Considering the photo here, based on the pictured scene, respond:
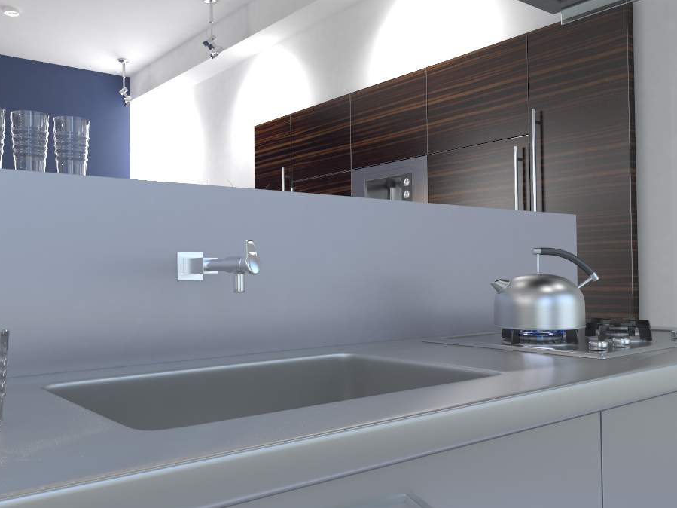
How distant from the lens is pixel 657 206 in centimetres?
344

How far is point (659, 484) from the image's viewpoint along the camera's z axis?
134 cm

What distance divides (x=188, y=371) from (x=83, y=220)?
370 mm

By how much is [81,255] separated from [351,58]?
170 inches

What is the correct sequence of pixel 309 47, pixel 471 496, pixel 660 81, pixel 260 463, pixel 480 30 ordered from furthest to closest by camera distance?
pixel 309 47 > pixel 480 30 > pixel 660 81 > pixel 471 496 > pixel 260 463

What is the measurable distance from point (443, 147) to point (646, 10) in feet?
4.66

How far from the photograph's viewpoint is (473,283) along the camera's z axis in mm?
2084

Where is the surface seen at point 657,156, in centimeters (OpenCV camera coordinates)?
(162, -49, 344)

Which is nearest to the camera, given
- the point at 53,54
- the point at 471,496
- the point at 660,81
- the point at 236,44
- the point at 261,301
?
the point at 471,496

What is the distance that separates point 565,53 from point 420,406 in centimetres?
335

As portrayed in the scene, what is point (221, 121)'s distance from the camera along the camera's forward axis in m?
6.88

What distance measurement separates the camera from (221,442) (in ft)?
2.41

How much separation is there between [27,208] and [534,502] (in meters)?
1.04

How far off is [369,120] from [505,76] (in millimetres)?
1229

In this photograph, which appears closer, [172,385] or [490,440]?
[490,440]

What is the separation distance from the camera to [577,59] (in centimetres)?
372

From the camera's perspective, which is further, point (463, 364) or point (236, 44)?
point (236, 44)

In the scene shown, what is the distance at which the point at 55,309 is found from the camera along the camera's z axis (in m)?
1.28

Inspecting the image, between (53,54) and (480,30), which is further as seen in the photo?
(53,54)

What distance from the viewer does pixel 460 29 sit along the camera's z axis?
445 centimetres

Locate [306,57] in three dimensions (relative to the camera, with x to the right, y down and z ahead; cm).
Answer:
(-28, -169, 576)

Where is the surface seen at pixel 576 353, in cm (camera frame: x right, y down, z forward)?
(51, 22, 145)

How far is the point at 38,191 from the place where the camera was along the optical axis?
4.17ft
